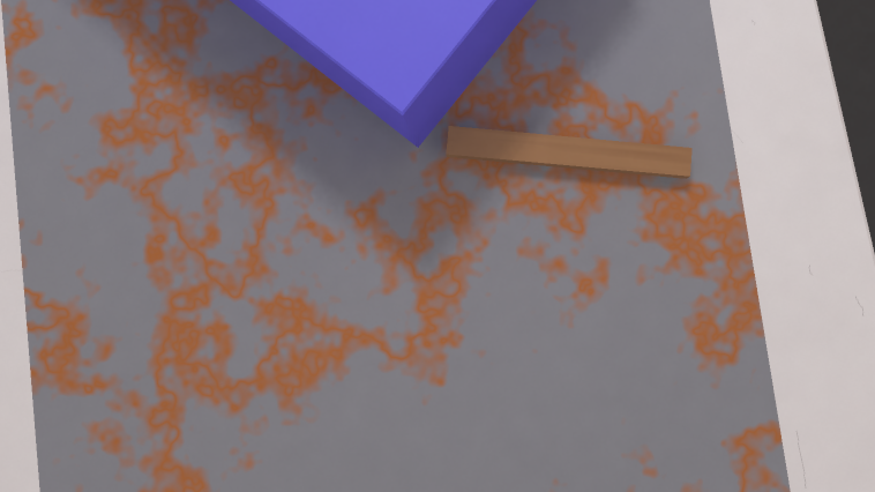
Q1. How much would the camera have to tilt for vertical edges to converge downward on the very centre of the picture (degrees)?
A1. ~5 degrees

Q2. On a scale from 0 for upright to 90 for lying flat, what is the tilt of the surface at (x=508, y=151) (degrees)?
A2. ~90 degrees

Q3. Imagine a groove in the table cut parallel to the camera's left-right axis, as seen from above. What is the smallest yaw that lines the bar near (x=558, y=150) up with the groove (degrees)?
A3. ~6 degrees

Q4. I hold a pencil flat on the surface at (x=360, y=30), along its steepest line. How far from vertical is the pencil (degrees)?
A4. ~90 degrees

